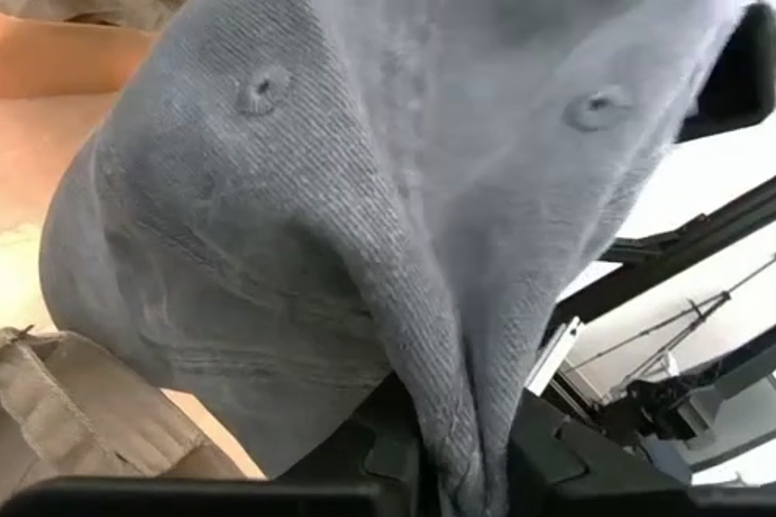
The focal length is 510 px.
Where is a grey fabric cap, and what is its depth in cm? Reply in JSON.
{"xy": [364, 164], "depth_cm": 7.2}
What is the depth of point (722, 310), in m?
2.843
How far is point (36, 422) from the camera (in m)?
0.138
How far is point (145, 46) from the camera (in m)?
0.366
